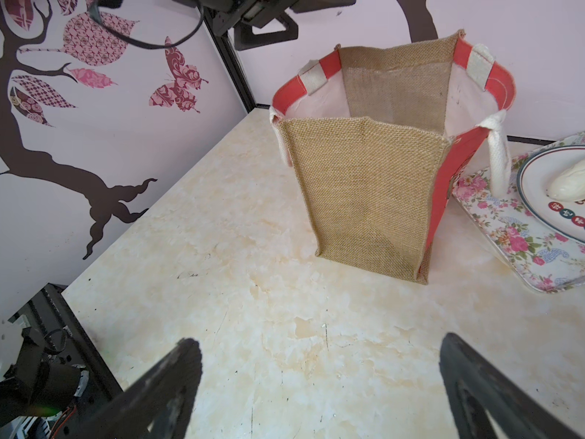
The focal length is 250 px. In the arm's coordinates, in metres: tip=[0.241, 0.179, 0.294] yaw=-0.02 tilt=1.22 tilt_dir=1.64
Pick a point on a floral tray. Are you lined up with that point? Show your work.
Floral tray: at (554, 264)
Going straight down, the gripper lands at: (377, 424)
Offset right in the image ≈ 0.274 m
Offset up in the image ≈ 0.161 m
Image right, in the arm's axes = (cos(yaw), sin(yaw)) = (cos(-0.02), sin(-0.02)) = (1.000, -0.020)
Image up, in the arm's axes = (-sin(yaw), cos(yaw)) = (0.020, 1.000)
Move = offset right * image right + offset up * image up = 0.274 * (1.000, -0.020) + 0.161 * (0.020, 1.000) = (0.277, 0.156) m
Goal = tip + move = (0.241, 0.179) + (0.277, 0.156) = (0.518, 0.335) m
Length of the move = sqrt(0.277^2 + 0.156^2) = 0.318 m
Lined up (within 0.02 m)? 0.318 >= 0.02, so no
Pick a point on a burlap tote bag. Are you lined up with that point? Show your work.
Burlap tote bag: at (391, 163)
Going straight down, the gripper lands at: (377, 424)
Offset right in the image ≈ 0.058 m
Offset up in the image ≈ 0.182 m
Image right, in the arm's axes = (cos(yaw), sin(yaw)) = (cos(-0.02), sin(-0.02)) = (1.000, -0.020)
Image up, in the arm's axes = (-sin(yaw), cos(yaw)) = (0.020, 1.000)
Move = offset right * image right + offset up * image up = 0.058 * (1.000, -0.020) + 0.182 * (0.020, 1.000) = (0.062, 0.181) m
Goal = tip + move = (0.241, 0.179) + (0.062, 0.181) = (0.303, 0.360) m
Length of the move = sqrt(0.062^2 + 0.181^2) = 0.191 m
Lined up (within 0.02 m)? 0.191 >= 0.02, so no
